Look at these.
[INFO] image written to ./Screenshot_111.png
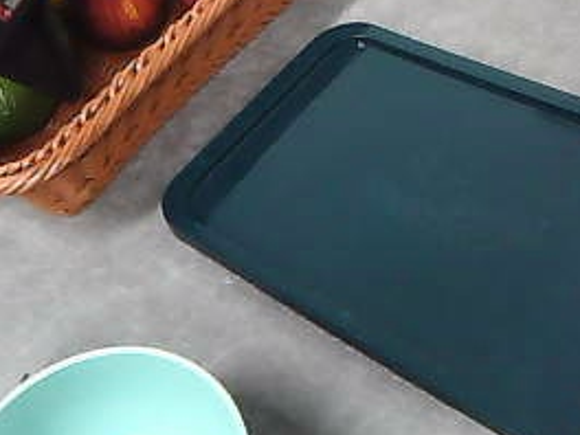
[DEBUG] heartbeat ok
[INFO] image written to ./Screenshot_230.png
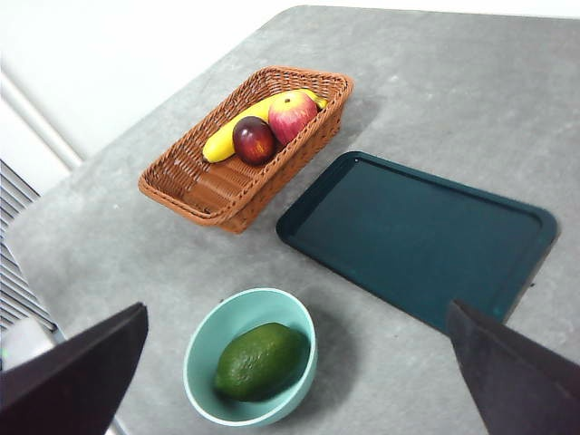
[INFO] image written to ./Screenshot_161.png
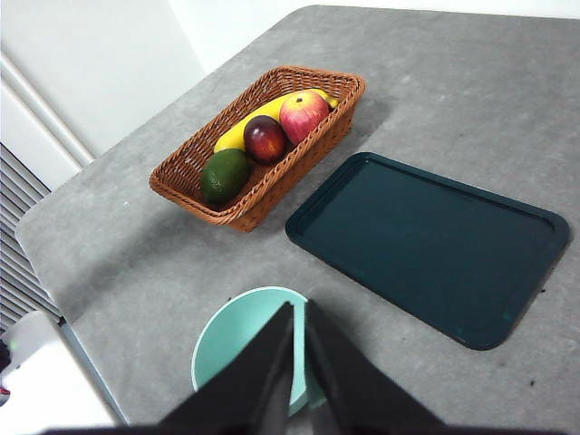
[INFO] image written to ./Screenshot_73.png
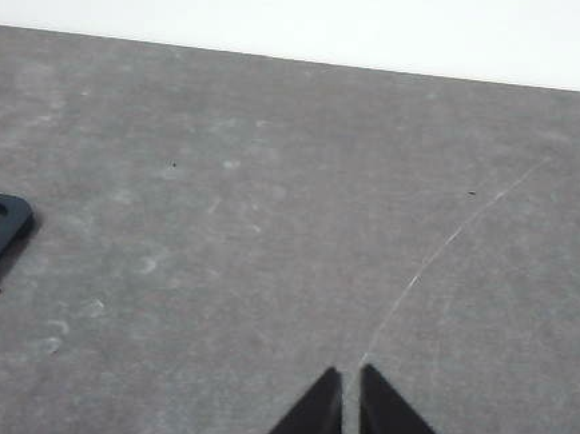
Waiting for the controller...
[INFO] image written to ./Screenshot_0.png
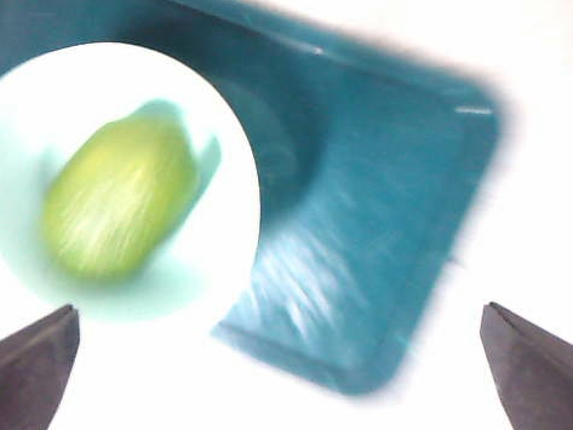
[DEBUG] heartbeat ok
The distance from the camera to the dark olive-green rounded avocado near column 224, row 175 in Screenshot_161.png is 21 in.
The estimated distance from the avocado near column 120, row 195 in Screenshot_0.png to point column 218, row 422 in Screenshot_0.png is 6 in.
